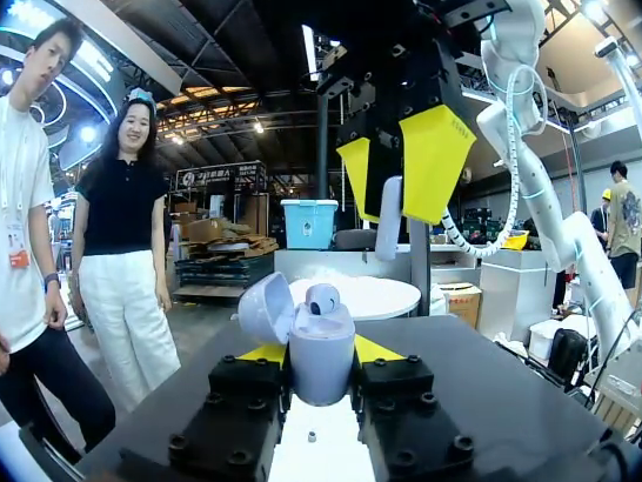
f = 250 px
Input: Estimate the real-world distance between the spot at (405, 254) and the spot at (229, 350). Use centimetres. Just the number.
Output: 121.9
Input: In this picture, how far from the camera is the spot at (229, 350)? Use centimetres. Just the number.
Output: 47.1
Input: Quick one: depth of the spot at (145, 296)? Use centimetres. Just the number.
Output: 66.9
